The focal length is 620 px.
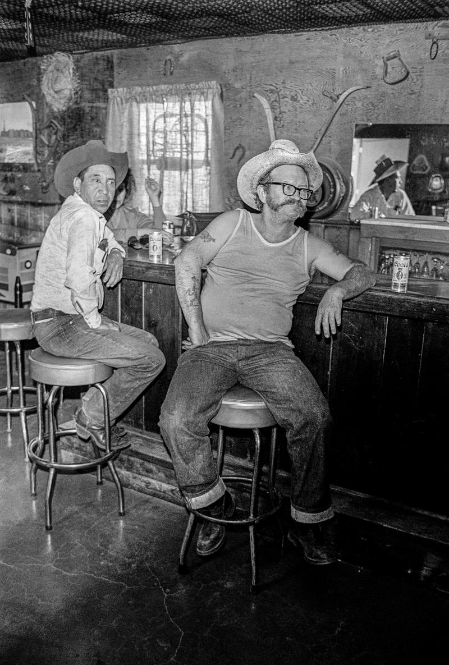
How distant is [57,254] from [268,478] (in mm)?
1542

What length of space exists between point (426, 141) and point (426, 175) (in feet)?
0.91

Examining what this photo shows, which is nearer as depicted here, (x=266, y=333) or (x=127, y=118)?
(x=266, y=333)

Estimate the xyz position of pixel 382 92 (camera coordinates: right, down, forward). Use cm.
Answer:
(138, -210, 545)

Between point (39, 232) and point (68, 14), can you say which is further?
point (39, 232)

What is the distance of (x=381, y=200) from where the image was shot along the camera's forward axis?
552cm

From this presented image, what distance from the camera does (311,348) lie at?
3.07 metres

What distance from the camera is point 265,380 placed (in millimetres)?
2734

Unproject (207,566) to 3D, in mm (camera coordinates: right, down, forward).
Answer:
(-75, 1059, 2822)

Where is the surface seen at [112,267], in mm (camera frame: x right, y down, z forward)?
(-616, -355, 3434)

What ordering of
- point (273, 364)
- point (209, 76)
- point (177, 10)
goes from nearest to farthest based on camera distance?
point (273, 364) < point (177, 10) < point (209, 76)

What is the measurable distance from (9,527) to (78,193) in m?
1.76

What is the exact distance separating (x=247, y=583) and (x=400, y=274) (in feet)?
5.03

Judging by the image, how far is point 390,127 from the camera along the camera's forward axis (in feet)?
17.7

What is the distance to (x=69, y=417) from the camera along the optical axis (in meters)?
4.46

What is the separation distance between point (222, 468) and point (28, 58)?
631 centimetres

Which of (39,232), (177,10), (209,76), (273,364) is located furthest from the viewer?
(39,232)

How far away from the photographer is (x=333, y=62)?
5617 mm

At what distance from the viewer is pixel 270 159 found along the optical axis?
9.75 ft

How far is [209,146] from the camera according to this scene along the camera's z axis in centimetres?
631

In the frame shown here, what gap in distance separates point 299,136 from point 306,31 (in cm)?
91

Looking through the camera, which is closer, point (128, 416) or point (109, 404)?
point (109, 404)

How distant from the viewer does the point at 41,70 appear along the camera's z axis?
7.46m
